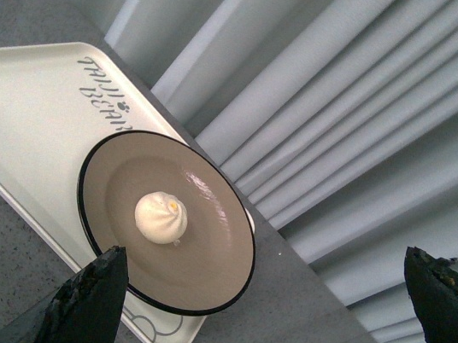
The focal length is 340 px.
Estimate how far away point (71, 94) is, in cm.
42.5
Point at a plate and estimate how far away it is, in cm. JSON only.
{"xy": [206, 258], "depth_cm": 37.2}
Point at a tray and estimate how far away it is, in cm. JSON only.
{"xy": [26, 108], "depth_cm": 36.6}
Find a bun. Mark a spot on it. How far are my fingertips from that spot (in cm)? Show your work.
Where the fingertips would meet: pixel (258, 257), depth ≈ 10.0 cm
Bun: pixel (162, 218), depth ≈ 32.7 cm
Forward = object depth − fingertip depth = 32.7 − 10.0 = 22.7 cm
Right of the fingertips ≈ -7.4 cm
Down from the fingertips ≈ 1.4 cm
Straight-line distance = √(forward² + right² + down²) = √(22.7² + (-7.4)² + 1.4²) = 23.9 cm
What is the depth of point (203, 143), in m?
0.540
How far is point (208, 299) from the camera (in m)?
0.321
